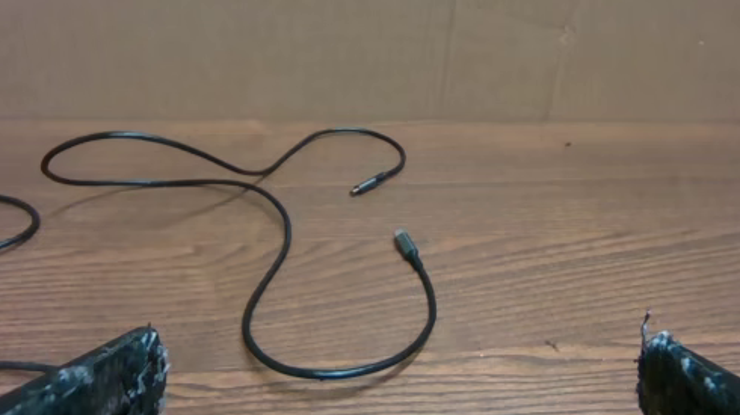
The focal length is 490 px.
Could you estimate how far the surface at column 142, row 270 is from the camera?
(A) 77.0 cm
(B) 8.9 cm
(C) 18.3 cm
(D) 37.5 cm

D

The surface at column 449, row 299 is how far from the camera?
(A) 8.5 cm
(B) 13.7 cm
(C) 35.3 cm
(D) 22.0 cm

C

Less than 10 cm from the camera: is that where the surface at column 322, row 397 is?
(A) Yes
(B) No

B

